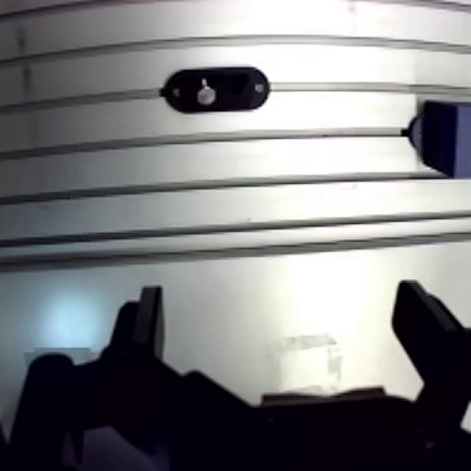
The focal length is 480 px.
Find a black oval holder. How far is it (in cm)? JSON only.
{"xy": [214, 89], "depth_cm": 45.9}
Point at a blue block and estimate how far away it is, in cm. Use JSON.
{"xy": [465, 137], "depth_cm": 42.2}
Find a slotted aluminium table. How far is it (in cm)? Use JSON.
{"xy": [168, 201], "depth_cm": 50.9}
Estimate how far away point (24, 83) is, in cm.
46.1
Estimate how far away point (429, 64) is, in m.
0.462
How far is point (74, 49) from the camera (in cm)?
45.1
